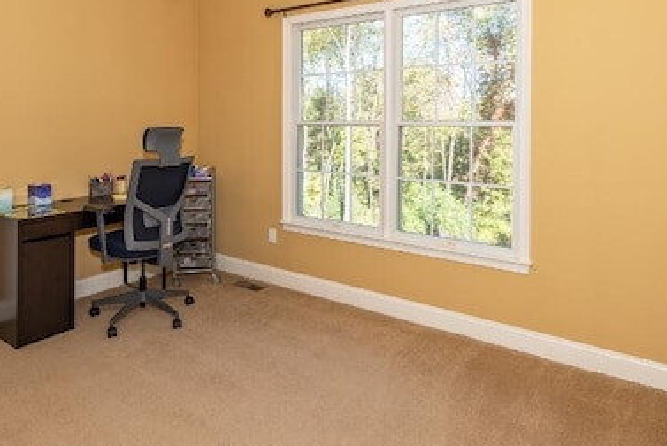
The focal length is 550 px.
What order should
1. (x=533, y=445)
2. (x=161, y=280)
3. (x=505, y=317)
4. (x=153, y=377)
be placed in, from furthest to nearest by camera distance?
(x=161, y=280)
(x=505, y=317)
(x=153, y=377)
(x=533, y=445)

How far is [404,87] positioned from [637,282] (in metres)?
1.79

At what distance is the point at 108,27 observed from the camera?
4071mm

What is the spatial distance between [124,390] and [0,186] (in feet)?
5.89

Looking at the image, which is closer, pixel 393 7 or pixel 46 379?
pixel 46 379

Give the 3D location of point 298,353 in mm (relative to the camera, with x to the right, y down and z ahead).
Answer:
(-217, 755, 3270)

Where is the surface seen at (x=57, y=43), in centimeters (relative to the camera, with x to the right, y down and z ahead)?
(-200, -130, 374)

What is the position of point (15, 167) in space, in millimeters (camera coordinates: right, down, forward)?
(-2205, -385, 3598)

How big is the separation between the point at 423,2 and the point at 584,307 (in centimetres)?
206

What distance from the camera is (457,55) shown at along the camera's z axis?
3.50 meters

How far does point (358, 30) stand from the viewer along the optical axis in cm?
395

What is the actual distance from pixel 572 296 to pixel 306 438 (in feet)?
5.66

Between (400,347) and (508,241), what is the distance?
3.04 feet

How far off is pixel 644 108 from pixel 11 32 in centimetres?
385

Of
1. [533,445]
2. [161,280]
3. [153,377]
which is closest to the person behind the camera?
[533,445]

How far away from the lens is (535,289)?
11.0 feet

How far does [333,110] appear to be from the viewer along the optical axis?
4.17 m

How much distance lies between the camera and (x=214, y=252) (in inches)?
189

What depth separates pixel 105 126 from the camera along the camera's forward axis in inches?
164

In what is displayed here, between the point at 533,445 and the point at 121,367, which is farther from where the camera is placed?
the point at 121,367

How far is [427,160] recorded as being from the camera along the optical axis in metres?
3.73

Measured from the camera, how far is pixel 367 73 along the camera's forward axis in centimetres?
395
